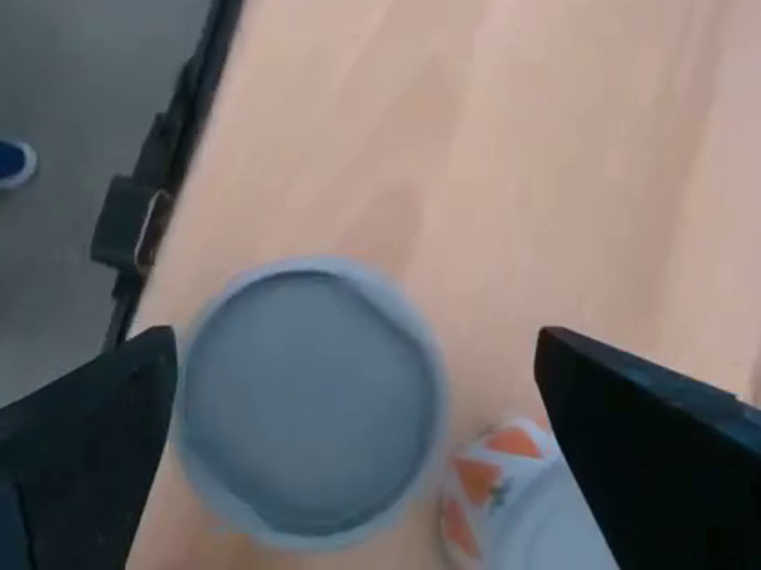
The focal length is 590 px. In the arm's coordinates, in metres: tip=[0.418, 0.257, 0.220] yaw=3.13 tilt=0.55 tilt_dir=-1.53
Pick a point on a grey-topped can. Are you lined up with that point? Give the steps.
Grey-topped can: pixel (313, 398)
Where the gripper would land: (357, 348)
Gap right in the picture ≈ -0.010 m
Gap up in the picture ≈ -0.012 m
Picture right, in the arm's axes = (cos(yaw), sin(yaw)) = (cos(3.13), sin(3.13)) = (-1.000, 0.012)
Picture up, in the arm's axes = (-sin(yaw), cos(yaw)) = (-0.012, -1.000)
Move = gap right × picture right + gap up × picture up = -0.010 × (-1.000, 0.012) + (-0.012) × (-0.012, -1.000) = (0.010, 0.012) m
Goal = tip + move = (0.418, 0.257) + (0.010, 0.012) = (0.428, 0.269) m
Distance to move = √(0.010² + 0.012²) = 0.016 m
Lined up (within 0.02 m)? 0.016 < 0.02, so yes
